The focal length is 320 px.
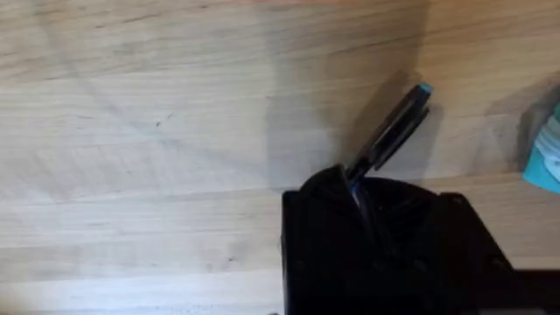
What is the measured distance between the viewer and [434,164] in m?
0.21

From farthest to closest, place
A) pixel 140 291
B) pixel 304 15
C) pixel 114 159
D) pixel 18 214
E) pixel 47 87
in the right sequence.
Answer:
pixel 140 291, pixel 18 214, pixel 114 159, pixel 47 87, pixel 304 15

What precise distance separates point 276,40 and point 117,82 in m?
0.09

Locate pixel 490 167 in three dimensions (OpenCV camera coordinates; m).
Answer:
(0.142, 0.005, 0.212)

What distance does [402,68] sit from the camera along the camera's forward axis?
17.7cm

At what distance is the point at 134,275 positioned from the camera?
0.902 ft

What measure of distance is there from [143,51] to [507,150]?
0.23m

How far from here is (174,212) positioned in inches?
9.31

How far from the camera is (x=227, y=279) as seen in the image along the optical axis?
27.6 centimetres

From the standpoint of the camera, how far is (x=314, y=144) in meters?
0.20

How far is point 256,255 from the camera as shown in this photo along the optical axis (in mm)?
260

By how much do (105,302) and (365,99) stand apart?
11.47 inches

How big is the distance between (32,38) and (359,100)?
182mm

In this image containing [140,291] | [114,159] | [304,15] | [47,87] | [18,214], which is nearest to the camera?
[304,15]

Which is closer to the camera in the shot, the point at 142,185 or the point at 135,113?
the point at 135,113

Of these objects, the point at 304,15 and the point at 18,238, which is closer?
the point at 304,15

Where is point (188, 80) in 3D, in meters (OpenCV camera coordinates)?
(-0.051, -0.046, 0.182)

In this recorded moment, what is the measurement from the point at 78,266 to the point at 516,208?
34.9 cm

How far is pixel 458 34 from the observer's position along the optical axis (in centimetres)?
16.7

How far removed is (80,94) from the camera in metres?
0.19

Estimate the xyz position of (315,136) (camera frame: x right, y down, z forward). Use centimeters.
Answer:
(2.4, -1.5, 20.1)

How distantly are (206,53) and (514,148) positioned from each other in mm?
199

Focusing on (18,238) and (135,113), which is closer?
(135,113)
